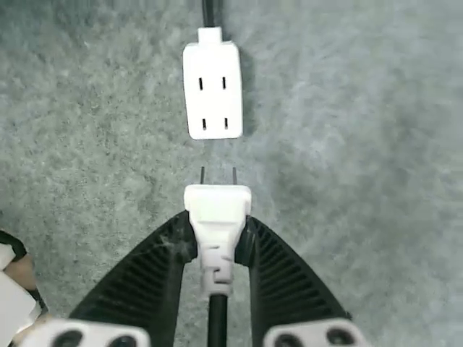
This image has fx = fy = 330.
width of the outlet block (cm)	3.0
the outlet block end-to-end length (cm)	5.7
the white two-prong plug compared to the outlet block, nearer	white two-prong plug
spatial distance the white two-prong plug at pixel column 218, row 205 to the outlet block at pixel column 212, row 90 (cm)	7.9
